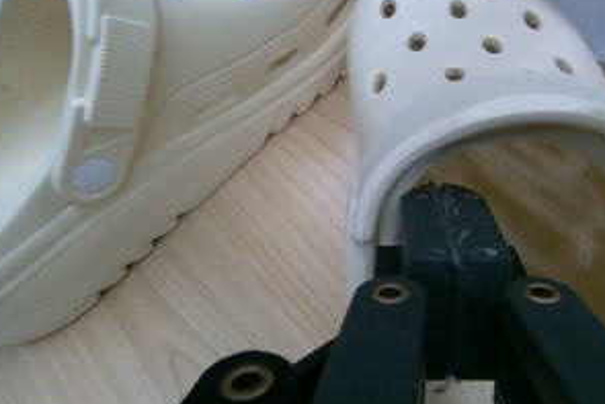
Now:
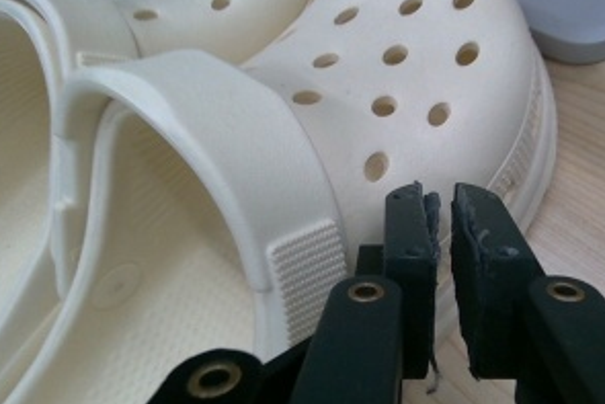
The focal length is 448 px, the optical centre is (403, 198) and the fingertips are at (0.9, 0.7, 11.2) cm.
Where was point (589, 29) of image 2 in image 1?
[598, 46]
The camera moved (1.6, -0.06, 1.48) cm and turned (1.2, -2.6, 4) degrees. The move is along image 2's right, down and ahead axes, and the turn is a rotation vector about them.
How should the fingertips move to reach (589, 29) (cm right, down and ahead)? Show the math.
Match in image 1: (598, 46)
Lens distortion: small
With the camera's turn undone = (598, 46) rotated by (-1.2, 2.6, -4) degrees = (610, 39)
Shift in x = 610 - 589 = 21 px
Pixels from centre = 610 - 403 = 207 px
Depth = (focal length · move right - pixels from centre · move ahead) / shift = (448 · 1.6 - 207 · 1.48) / 21 = (716.8 - 306.36) / 21 = 410.44 / 21 = 19.5 cm
Right of the camera = (x - centre x) · depth / focal length = (589 - 403) · 19.5 / 448 = 8.1 cm
Down from the camera = (y - centre y) · depth / focal length = (29 - 198) · 19.5 / 448 = -7.4 cm
Offset = (right, down, depth) - fingertips = (8.1, -7.4, 19.5) - (0.9, 0.7, 11.2) = (7.2, -8.1, 8.3) cm
If I closed now, would that point be between the fingertips? no
